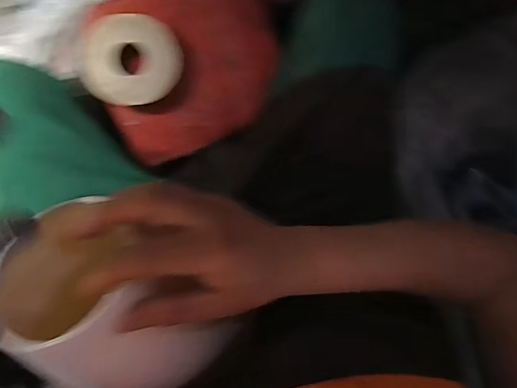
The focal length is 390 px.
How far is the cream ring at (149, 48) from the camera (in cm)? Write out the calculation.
Endpoints: (78, 59), (183, 59)
Real size ≈ 12.0 cm
Size in pixels = 183 - 78 = 105 px
Depth = focal length · real size / size in pixels = 390 · 12.0 / 105 = 44.6 cm
